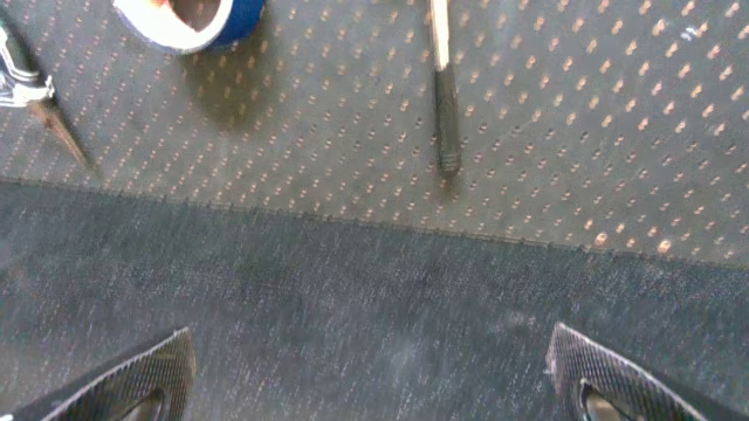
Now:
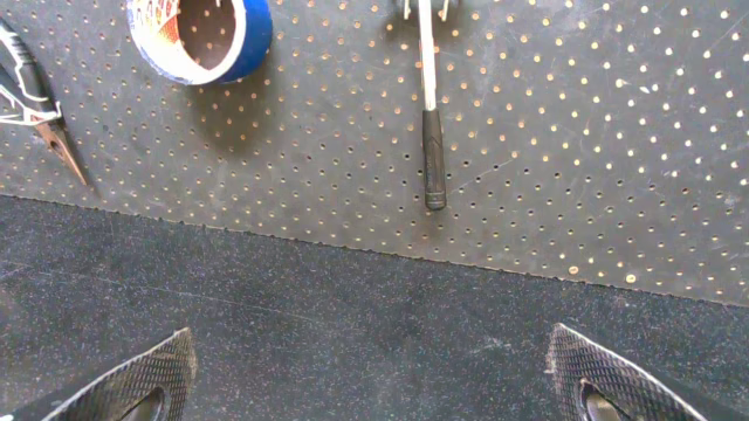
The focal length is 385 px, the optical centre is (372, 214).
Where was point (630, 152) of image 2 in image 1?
[668, 107]
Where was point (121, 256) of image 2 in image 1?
[126, 237]
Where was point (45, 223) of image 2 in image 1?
[50, 205]
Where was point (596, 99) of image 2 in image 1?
[631, 48]
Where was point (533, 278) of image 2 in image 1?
[556, 248]
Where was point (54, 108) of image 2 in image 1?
[45, 83]
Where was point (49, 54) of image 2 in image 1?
[34, 25]
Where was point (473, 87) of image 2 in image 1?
[491, 40]
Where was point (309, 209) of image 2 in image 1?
[316, 183]
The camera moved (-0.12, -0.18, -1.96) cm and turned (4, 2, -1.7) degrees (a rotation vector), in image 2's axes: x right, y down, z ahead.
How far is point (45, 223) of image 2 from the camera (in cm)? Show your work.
Match in image 1: (50, 205)
Lens distortion: small
Without the rotation = (50, 205) rotated by (-4, -2, 1.7) degrees = (27, 222)
Shift in x = 27 - 45 = -18 px
Pixels from centre = 27 - 372 = -345 px
Depth = (focal length * move right - pixels from centre * move ahead) / shift = (385 * (-0.12) - (-345) * (-1.96)) / (-18) = (-46.2 - 676.2) / (-18) = -722.4 / (-18) = 40.1 cm
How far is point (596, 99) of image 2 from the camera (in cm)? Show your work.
Match in image 1: (631, 48)
Lens distortion: small
Without the rotation = (631, 48) rotated by (-4, -2, 1.7) degrees = (610, 89)
Shift in x = 610 - 596 = 14 px
Pixels from centre = 610 - 372 = 238 px
Depth = (focal length * move right - pixels from centre * move ahead) / shift = (385 * (-0.12) - 238 * (-1.96)) / 14 = (-46.2 - (-466.48)) / 14 = 420.28 / 14 = 30.0 cm
